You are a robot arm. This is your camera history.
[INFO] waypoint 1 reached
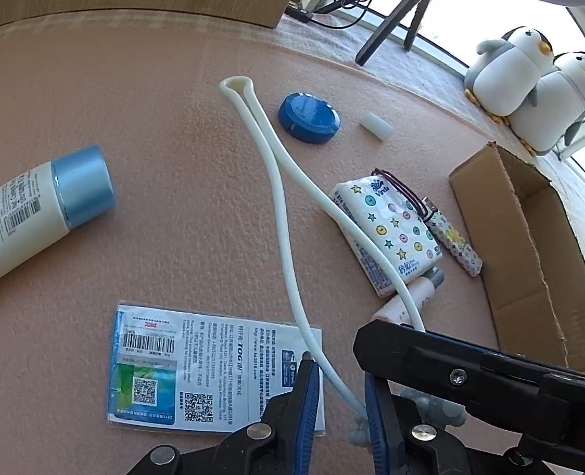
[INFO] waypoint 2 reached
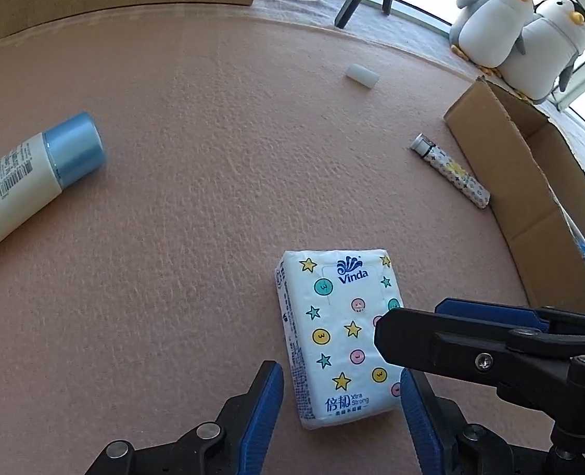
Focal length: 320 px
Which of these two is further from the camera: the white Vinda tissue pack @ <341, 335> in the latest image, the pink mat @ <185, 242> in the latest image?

pink mat

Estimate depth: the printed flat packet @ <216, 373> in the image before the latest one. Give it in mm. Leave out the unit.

144

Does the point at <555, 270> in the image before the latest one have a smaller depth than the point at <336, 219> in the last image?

no

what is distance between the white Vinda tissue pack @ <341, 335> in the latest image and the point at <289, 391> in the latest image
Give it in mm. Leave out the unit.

39

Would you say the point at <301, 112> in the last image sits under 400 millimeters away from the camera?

yes

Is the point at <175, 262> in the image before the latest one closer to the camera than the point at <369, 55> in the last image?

yes

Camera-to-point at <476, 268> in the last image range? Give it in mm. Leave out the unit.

212

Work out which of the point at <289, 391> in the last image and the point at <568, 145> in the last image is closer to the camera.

point at <289, 391> in the last image

